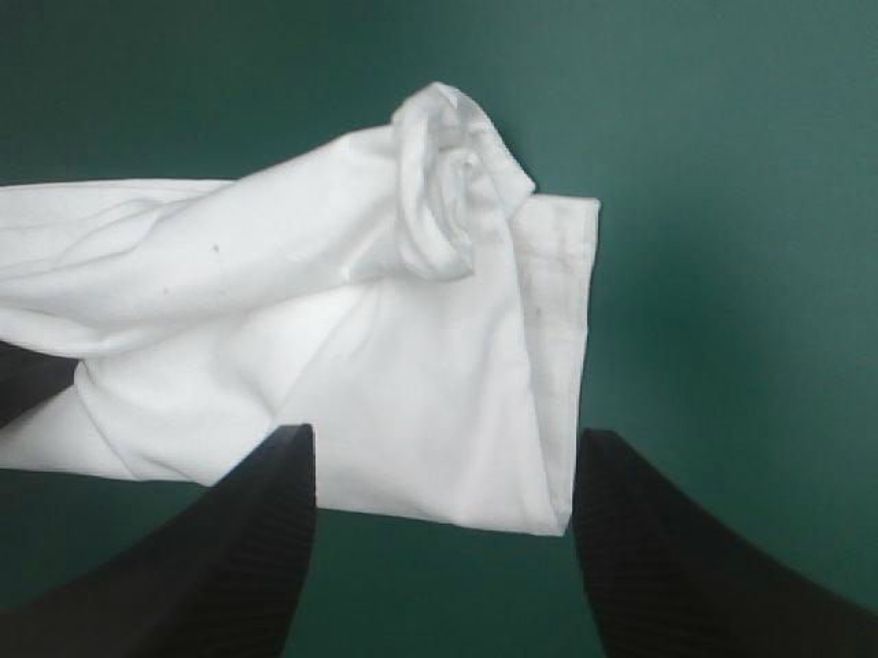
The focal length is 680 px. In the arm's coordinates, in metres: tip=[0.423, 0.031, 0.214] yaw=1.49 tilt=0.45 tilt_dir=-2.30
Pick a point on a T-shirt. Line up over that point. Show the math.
T-shirt: at (345, 344)
Spot straight below the gripper: (571, 356)
Error right in the picture: about -0.083 m
Error up in the picture: about 0.000 m
Picture right, in the arm's axes = (cos(yaw), sin(yaw)) = (cos(1.49), sin(1.49)) = (0.081, 0.997)
Picture up, in the arm's axes = (-sin(yaw), cos(yaw)) = (-0.997, 0.081)
Move = error right * picture right + error up * picture up = -0.083 * (0.081, 0.997) + 0.000 * (-0.997, 0.081) = (-0.007, -0.083) m
New position = tip + move = (0.423, 0.031) + (-0.007, -0.083) = (0.416, -0.052) m
Distance to move = sqrt((-0.007)^2 + (-0.083)^2) = 0.083 m
Lined up before moving (within 0.02 m)? 0.083 >= 0.02, so no
